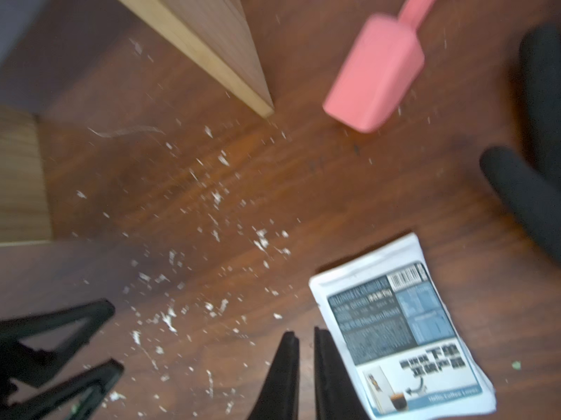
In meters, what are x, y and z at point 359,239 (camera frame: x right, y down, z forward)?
(0.072, 0.025, 0.211)

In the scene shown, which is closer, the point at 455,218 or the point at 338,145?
the point at 455,218

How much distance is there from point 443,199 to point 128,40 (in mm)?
496

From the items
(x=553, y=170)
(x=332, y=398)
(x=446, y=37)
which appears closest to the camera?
(x=332, y=398)

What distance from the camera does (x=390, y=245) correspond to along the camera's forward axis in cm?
19.9

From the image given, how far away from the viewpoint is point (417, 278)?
0.615 feet

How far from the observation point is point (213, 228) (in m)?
0.277

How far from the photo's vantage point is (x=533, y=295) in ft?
0.525

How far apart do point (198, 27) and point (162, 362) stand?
0.315 meters

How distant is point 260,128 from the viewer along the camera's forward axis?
26.6 cm

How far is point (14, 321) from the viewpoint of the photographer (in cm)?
19.5

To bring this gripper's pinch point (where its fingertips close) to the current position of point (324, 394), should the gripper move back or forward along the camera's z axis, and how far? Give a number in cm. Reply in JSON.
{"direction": "back", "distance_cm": 3.2}

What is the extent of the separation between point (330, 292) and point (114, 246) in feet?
1.001

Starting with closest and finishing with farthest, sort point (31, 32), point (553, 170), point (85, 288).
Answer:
point (553, 170) < point (85, 288) < point (31, 32)

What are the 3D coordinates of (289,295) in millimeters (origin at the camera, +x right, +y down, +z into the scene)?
(9, 78, 231)

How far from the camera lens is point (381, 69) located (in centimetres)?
18.2

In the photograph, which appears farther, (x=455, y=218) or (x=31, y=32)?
(x=31, y=32)

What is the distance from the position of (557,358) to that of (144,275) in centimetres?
39.4

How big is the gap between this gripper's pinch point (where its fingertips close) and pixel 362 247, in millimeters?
135

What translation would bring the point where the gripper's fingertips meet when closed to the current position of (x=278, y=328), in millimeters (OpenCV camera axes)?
(-6, 57, 136)

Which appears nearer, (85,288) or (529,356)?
(529,356)

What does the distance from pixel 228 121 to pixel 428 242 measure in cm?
24.1

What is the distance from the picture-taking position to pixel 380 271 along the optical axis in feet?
0.651

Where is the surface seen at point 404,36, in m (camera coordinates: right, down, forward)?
(0.095, -0.124, 0.177)

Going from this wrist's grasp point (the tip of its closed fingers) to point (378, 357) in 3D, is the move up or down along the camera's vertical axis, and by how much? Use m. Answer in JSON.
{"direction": "down", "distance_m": 0.061}

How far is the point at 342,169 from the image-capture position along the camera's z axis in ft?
0.737

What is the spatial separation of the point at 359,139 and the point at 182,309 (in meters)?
0.260
